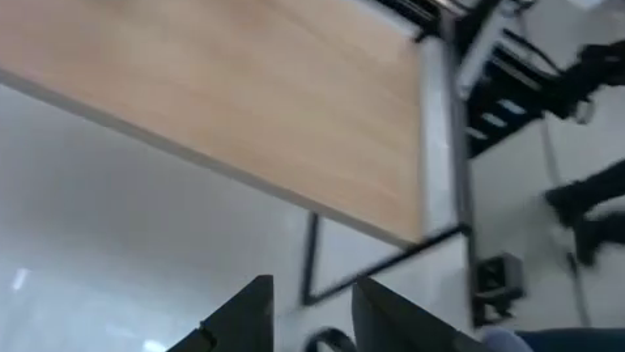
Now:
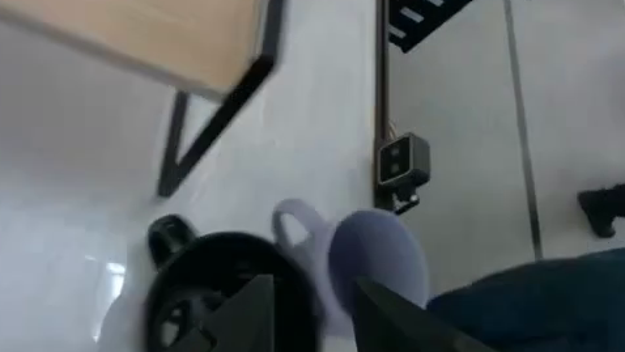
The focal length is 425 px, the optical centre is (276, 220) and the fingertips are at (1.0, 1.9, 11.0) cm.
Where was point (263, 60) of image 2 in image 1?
[461, 226]
